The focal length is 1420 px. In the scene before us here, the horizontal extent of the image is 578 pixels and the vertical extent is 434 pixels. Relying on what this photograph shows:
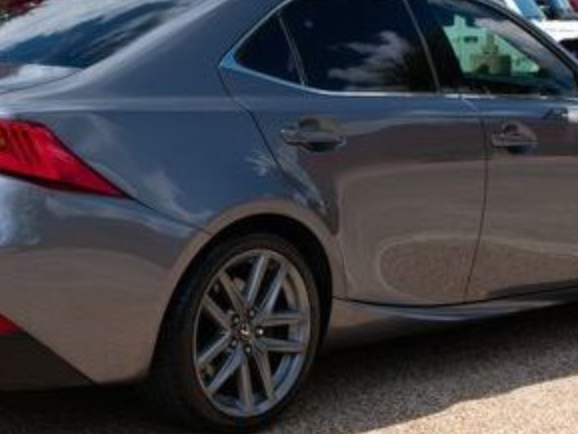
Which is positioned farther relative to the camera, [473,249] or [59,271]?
[473,249]

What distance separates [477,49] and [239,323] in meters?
1.77

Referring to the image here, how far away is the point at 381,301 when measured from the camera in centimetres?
525

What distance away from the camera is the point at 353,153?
16.6 feet

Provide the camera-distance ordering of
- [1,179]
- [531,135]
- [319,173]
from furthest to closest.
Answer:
[531,135], [319,173], [1,179]

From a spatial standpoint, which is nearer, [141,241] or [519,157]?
[141,241]

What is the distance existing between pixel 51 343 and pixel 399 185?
1.57 m

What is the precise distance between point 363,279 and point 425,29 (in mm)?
1112

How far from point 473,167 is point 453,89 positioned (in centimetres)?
33

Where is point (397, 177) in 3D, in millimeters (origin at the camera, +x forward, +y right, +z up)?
(5218, 393, 146)

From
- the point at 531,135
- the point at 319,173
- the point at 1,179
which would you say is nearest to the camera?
the point at 1,179

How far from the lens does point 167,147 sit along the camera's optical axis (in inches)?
176

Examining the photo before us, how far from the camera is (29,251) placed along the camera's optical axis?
4140 millimetres

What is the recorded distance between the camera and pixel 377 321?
207 inches

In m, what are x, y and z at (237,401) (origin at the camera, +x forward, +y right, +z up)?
(4.80, -0.18, -0.62)

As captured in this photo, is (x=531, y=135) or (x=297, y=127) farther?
(x=531, y=135)

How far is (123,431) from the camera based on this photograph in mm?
4827

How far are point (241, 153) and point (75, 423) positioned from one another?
3.64 ft

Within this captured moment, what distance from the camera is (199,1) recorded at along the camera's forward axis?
496 centimetres

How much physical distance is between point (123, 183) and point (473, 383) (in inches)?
76.1

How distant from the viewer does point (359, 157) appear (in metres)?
5.08

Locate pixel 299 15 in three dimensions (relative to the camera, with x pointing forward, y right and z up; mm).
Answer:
(5166, 36, 734)

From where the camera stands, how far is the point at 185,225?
444cm
